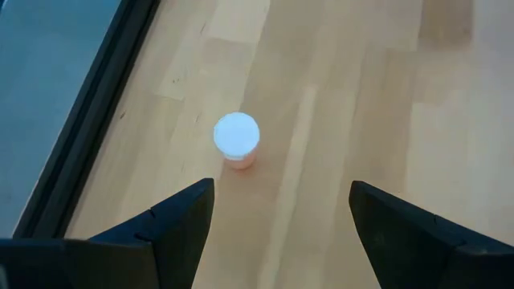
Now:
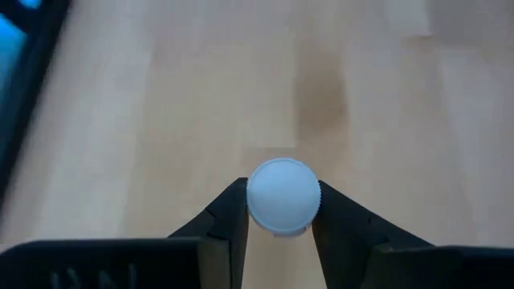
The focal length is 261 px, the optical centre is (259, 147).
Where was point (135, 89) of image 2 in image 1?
out of view
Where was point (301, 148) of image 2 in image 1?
[421, 55]
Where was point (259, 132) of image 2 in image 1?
[383, 33]
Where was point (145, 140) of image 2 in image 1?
[274, 17]
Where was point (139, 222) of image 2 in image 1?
[263, 86]
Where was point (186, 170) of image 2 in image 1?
[311, 51]
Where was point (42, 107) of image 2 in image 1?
out of view
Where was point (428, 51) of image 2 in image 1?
out of view
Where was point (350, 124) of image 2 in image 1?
[471, 44]
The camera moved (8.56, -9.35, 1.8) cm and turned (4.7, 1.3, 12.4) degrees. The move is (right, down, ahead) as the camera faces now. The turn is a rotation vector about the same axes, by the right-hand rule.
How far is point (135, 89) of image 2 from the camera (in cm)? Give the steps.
Match in image 1: out of view, so can't triangulate
Depth by eye: about 24.7 cm
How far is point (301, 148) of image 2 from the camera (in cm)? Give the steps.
Match in image 1: (421, 55)
Lens distortion: small
Without the rotation = (421, 55) rotated by (-4.7, -1.3, -12.4) degrees = (388, 49)
Parallax in y = 49 - 148 = -99 px
Pixels from centre = 49 - 147 = -98 px
Depth = (focal length * move down - pixels from centre * move ahead) / parallax = (261 * (-9.35) - (-98) * 1.8) / (-99) = (-2440.35 - (-176.4)) / (-99) = -2263.95 / (-99) = 22.9 cm
